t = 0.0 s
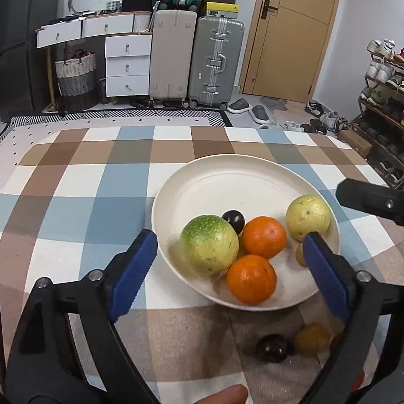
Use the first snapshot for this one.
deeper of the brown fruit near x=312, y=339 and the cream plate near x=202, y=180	The cream plate
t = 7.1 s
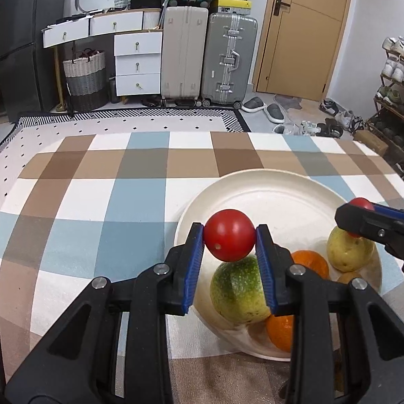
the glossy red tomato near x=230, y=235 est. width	0.03 m
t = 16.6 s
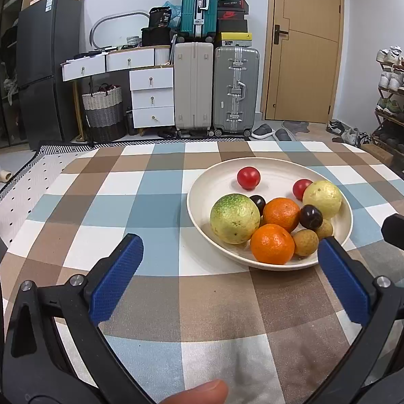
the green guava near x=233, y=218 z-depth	0.20 m
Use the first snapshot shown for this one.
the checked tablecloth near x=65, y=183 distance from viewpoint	0.23 m
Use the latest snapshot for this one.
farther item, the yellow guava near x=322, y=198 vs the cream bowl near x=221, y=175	The cream bowl
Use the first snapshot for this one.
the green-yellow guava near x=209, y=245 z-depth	0.16 m
